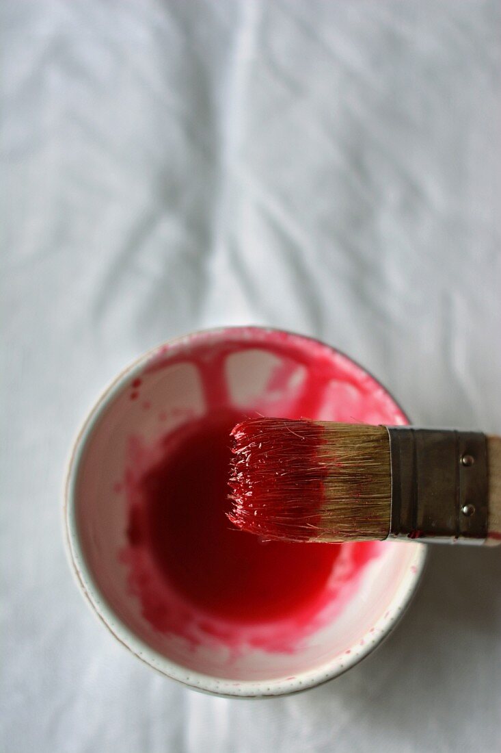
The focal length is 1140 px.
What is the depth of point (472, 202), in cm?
47.3
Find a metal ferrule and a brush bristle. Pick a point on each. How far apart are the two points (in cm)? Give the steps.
Metal ferrule: pixel (438, 485), depth ~ 35.0 cm
Brush bristle: pixel (311, 480), depth ~ 35.9 cm
Offset in the image plane ~ 3.8 cm
Depth offset = 35.9 - 35.0 = 0.9 cm
Total distance = sqrt(offset in the image plane**2 + depth offset**2) = sqrt(3.8**2 + 0.9**2) = 3.9 cm
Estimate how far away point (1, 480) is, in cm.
43.1
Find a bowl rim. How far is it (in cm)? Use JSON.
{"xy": [134, 639], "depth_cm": 37.1}
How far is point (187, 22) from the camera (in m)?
0.491
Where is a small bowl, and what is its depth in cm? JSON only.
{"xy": [179, 405], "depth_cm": 43.2}
